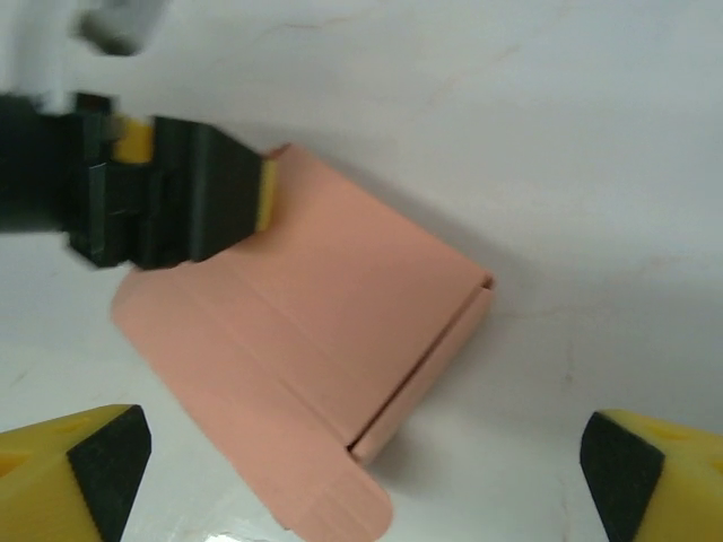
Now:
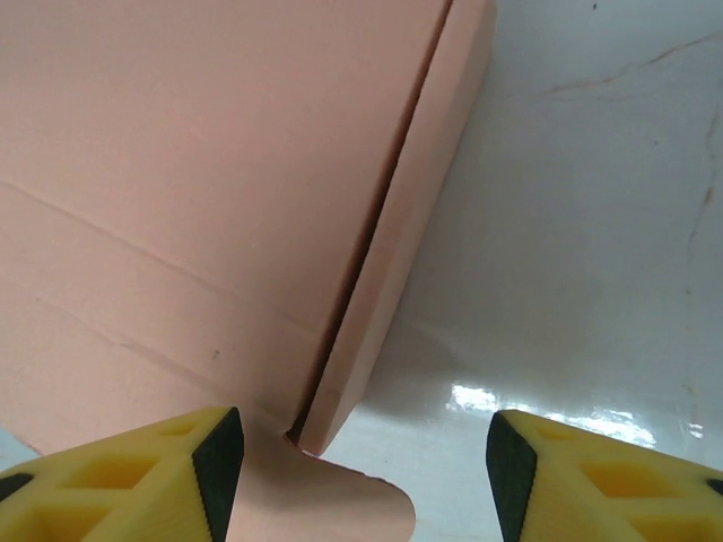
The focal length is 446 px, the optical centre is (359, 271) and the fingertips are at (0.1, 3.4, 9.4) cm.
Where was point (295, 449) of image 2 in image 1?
[348, 456]
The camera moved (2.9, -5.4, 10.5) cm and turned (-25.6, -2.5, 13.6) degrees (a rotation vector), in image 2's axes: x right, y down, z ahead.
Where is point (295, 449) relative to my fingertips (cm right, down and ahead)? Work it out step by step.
Same point in image 1: (348, 456)
Lens distortion: small
Without the rotation = (348, 456) rotated by (25.6, 2.5, -13.6) degrees = (386, 244)
Parallax in y = 244 - 449 = -205 px
Pixels from centre = 244 - 271 = -27 px
Depth = (focal length × move down - pixels from centre × move ahead) / parallax = (446 × (-5.4) - (-27) × 10.5) / (-205) = (-2408.4 - (-283.5)) / (-205) = -2124.9 / (-205) = 10.4 cm
Right of the camera = (x - centre x) × depth / focal length = (295 - 359) × 10.4 / 446 = -1.5 cm
Down from the camera = (y - centre y) × depth / focal length = (449 - 271) × 10.4 / 446 = 4.2 cm
Offset = (right, down, depth) - fingertips = (-1.5, 4.2, 10.4) - (0.1, 3.4, 9.4) = (-1.6, 0.8, 1.0) cm
Between the fingers? maybe
